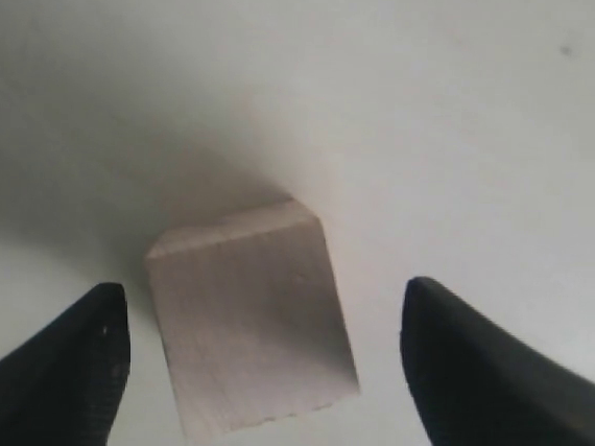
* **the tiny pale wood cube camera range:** 10.8 centimeters.
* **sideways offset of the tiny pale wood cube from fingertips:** Left: 0.4 centimeters.
